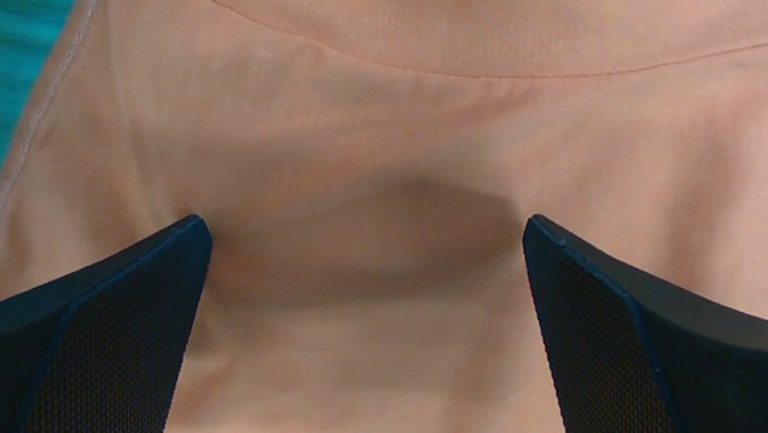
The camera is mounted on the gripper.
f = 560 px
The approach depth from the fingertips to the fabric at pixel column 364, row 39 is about 1.3in.
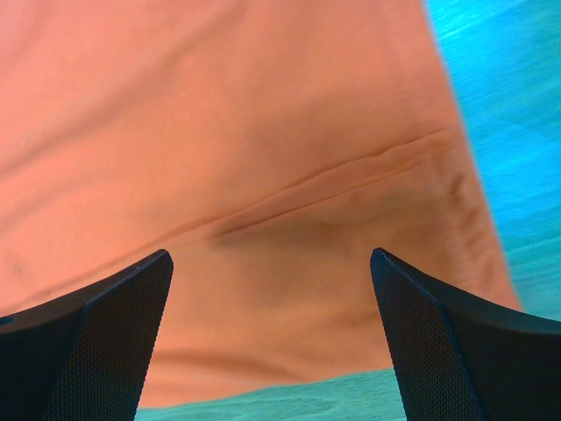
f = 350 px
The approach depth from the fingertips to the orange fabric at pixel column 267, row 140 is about 1.9in.
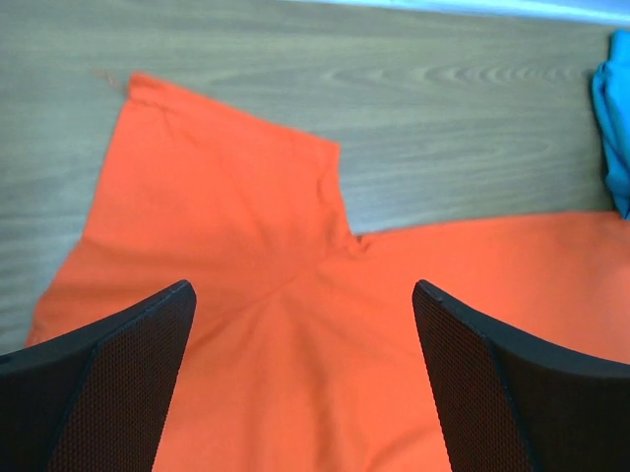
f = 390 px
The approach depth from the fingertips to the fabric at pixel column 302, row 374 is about 0.9in.
